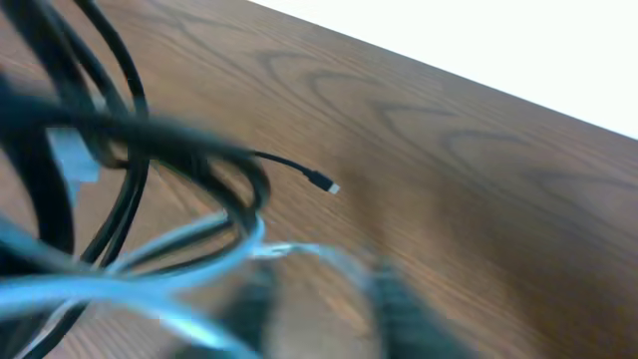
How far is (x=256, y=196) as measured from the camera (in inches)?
15.42

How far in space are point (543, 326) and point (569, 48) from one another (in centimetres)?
28.8

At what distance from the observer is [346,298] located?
329 millimetres

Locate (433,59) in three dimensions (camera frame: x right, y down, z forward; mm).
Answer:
(164, -166, 452)

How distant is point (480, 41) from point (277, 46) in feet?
0.95

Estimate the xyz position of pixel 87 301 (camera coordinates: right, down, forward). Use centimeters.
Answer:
(-25.2, 13.7, 35.3)

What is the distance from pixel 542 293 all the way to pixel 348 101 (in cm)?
31.1

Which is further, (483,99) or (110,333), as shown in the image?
(483,99)

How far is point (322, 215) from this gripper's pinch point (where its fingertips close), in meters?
0.28

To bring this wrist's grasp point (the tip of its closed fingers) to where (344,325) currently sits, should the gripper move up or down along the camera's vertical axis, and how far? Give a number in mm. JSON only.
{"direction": "down", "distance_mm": 111}

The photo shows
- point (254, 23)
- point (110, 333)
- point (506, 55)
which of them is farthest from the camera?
point (254, 23)

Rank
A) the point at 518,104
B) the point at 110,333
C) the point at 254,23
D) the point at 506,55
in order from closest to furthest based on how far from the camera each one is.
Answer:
the point at 110,333 → the point at 506,55 → the point at 518,104 → the point at 254,23

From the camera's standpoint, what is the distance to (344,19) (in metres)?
0.48

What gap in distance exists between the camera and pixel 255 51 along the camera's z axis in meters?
0.51

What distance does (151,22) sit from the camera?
0.57 m

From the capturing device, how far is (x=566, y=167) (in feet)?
1.22

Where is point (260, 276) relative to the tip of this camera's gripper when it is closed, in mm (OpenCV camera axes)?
(-59, 72, 253)

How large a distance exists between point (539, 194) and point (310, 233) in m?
0.26

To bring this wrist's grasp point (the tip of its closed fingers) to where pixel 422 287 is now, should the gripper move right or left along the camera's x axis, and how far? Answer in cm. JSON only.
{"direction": "right", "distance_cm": 10.8}

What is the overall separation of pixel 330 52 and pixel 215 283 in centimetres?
36.0

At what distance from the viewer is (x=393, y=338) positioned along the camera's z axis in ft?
0.21

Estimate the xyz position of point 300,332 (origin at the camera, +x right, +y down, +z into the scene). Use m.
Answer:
(-0.015, 0.153, 0.319)

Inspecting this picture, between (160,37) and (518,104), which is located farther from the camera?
(160,37)

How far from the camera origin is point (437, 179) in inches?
14.95

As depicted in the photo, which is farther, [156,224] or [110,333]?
[156,224]

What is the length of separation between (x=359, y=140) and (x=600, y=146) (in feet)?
0.93

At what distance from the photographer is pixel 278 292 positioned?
33.8 centimetres
